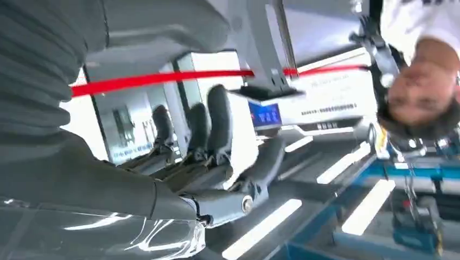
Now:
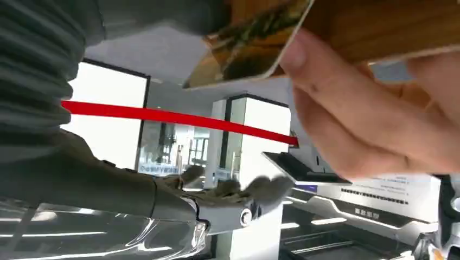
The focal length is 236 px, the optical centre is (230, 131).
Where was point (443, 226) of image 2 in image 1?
[379, 101]
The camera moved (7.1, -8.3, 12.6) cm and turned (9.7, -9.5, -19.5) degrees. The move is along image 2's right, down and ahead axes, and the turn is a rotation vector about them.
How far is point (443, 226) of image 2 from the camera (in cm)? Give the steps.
Same point in image 1: (379, 101)
Lens distortion: small
With the camera's turn undone = (379, 101) rotated by (-9.7, 9.5, 19.5) degrees = (437, 205)
Shift in y = 205 - 226 = -21 px
Pixels from centre = 205 - 131 = 74 px
Depth = (focal length * move down - pixels from centre * move ahead) / shift = (236 * (-8.3) - 74 * 12.6) / (-21) = (-1958.8 - 932.4) / (-21) = -2891.2 / (-21) = 137.7 cm
